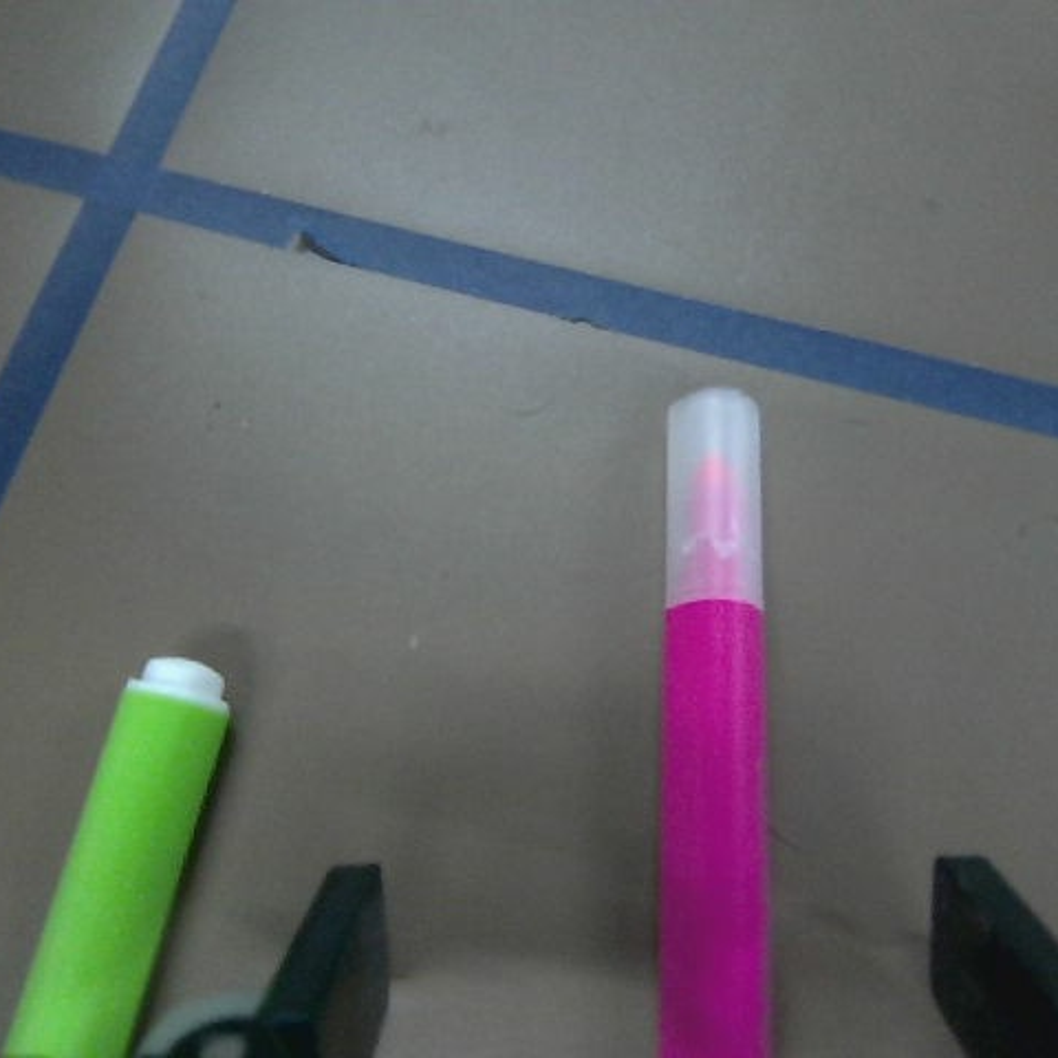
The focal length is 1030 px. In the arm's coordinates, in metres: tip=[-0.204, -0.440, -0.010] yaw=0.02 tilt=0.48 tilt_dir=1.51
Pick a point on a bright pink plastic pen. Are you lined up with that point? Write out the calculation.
Bright pink plastic pen: at (713, 726)
Going straight down, the gripper lands at: (652, 898)
Offset right in the picture ≈ 0.008 m
Offset up in the picture ≈ 0.024 m
Picture right, in the arm's axes = (cos(yaw), sin(yaw)) = (cos(0.02), sin(0.02)) = (1.000, 0.020)
Picture up, in the arm's axes = (-sin(yaw), cos(yaw)) = (-0.020, 1.000)
Move = offset right × picture right + offset up × picture up = 0.008 × (1.000, 0.020) + 0.024 × (-0.020, 1.000) = (0.008, 0.024) m
Goal = tip + move = (-0.204, -0.440) + (0.008, 0.024) = (-0.196, -0.416) m
Distance to move = √(0.008² + 0.024²) = 0.025 m
Lined up (within 0.02 m)? 0.025 ≥ 0.02, so no
